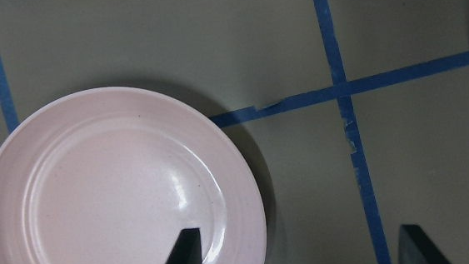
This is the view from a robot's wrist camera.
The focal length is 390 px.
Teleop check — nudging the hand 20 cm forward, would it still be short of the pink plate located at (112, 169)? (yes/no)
No
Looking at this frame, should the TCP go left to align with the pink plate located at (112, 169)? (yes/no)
Yes
